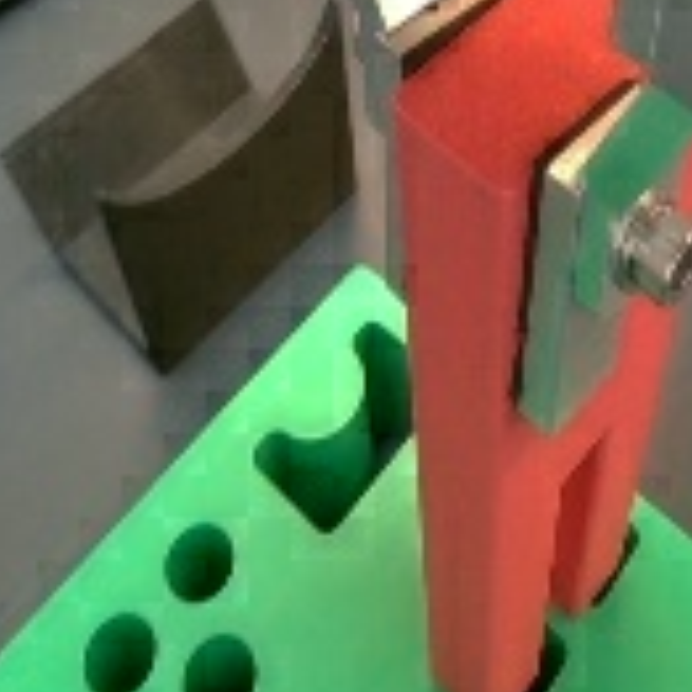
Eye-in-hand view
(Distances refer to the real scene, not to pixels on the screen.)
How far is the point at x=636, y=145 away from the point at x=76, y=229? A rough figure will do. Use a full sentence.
From the point at x=636, y=145 to the point at x=76, y=229 it is 34 cm.
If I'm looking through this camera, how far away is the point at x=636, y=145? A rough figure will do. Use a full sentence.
The point at x=636, y=145 lies at roughly 11 cm from the camera.
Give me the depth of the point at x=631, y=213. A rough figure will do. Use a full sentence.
The depth of the point at x=631, y=213 is 11 cm.
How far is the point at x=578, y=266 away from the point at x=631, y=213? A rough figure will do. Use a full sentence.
Taking depth into account, the point at x=578, y=266 and the point at x=631, y=213 are 1 cm apart.
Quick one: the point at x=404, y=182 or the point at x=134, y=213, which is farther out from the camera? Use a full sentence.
Of the pair the point at x=134, y=213 and the point at x=404, y=182, the one farther out is the point at x=134, y=213.
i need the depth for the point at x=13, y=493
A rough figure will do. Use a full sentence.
The point at x=13, y=493 is at a depth of 35 cm.
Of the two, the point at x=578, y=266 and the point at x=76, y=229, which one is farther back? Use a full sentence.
Between the point at x=578, y=266 and the point at x=76, y=229, the object deeper in the scene is the point at x=76, y=229.
